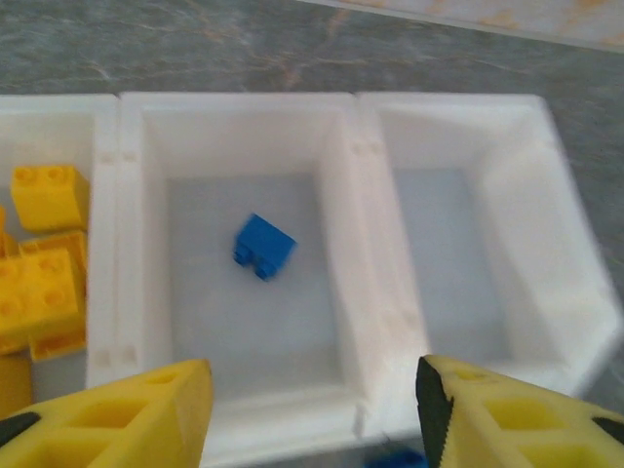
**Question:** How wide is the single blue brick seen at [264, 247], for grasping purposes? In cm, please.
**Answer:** 3.3 centimetres

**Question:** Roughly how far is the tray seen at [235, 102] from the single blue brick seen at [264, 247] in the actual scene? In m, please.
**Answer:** 0.079 metres

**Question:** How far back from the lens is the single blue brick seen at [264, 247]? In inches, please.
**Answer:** 8.6 inches

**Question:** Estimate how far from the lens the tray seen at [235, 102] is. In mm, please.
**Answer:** 196 millimetres

